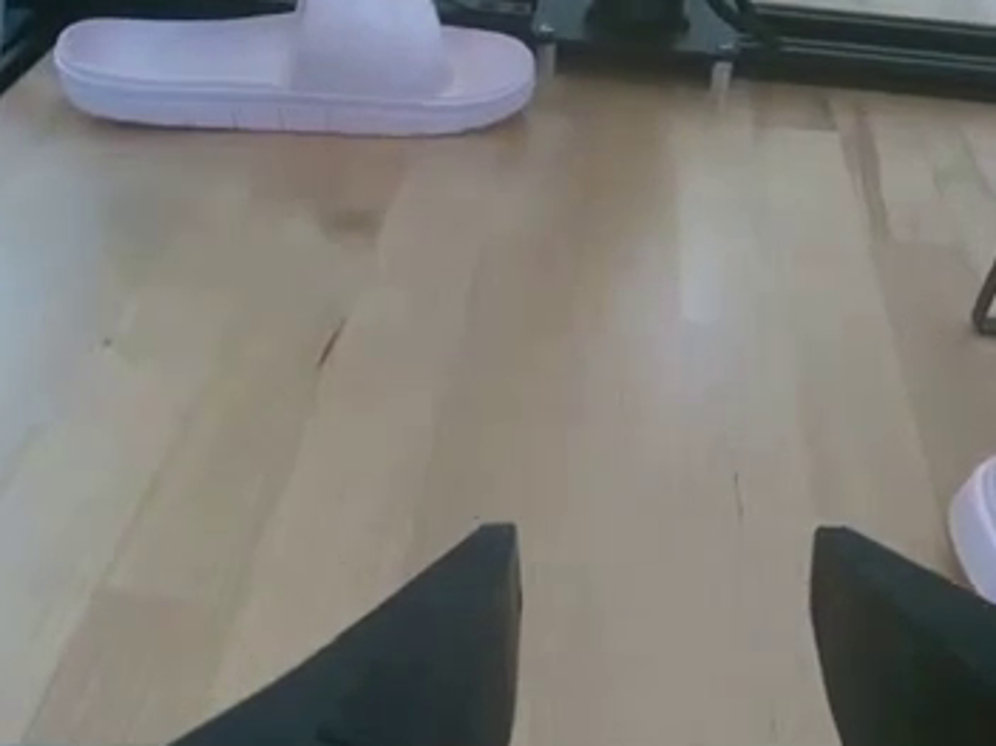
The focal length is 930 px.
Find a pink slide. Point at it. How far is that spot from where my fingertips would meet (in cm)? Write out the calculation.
Where the fingertips would meet: at (656, 591), depth ≈ 10.9 cm
Pink slide: at (350, 66), depth ≈ 46.9 cm
Forward = object depth - fingertip depth = 46.9 - 10.9 = 36.0 cm
Right of the fingertips ≈ -12.1 cm
Down from the fingertips ≈ -20.6 cm
Straight-line distance = √(forward² + right² + down²) = √(36.0² + (-12.1)² + (-20.6)²) = 43.2 cm
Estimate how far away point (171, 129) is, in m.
0.493
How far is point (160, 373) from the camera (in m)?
0.362
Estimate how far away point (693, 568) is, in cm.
31.3
